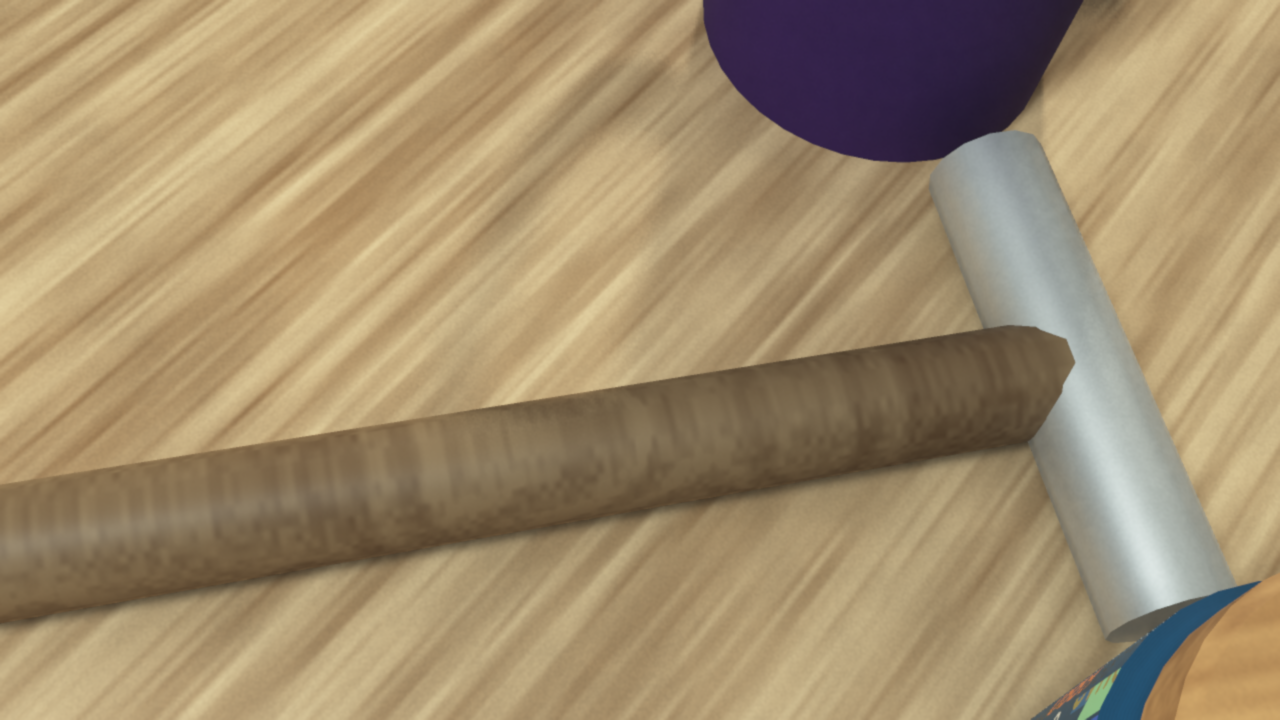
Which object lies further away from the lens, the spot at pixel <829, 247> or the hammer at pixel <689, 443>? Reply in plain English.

Depth comparison of the spot at pixel <829, 247> and the hammer at pixel <689, 443>: the farther is the spot at pixel <829, 247>.

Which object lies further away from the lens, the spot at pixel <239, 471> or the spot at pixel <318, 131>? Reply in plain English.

Depth comparison of the spot at pixel <239, 471> and the spot at pixel <318, 131>: the farther is the spot at pixel <318, 131>.

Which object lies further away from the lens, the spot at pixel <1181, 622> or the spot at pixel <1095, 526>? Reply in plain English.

Depth comparison of the spot at pixel <1181, 622> and the spot at pixel <1095, 526>: the farther is the spot at pixel <1095, 526>.

